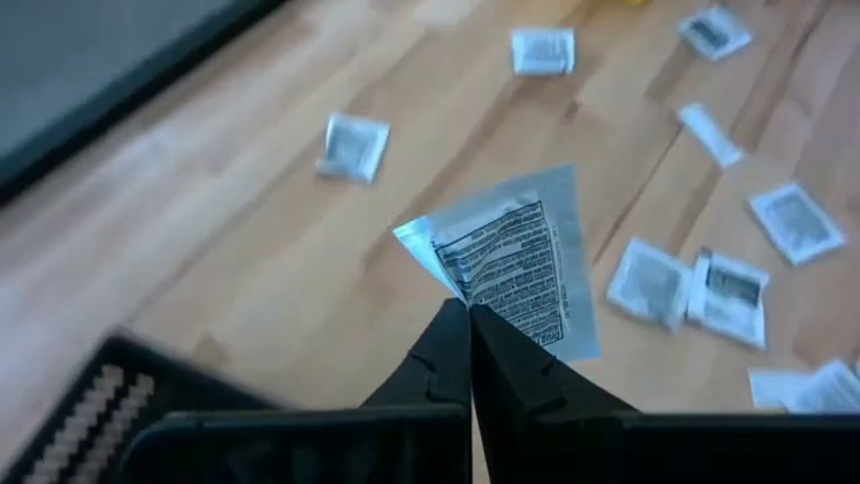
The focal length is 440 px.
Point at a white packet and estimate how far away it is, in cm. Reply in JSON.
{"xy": [649, 287], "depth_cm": 29.6}
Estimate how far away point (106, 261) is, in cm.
29.7
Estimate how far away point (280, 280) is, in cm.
29.4
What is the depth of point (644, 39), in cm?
40.1
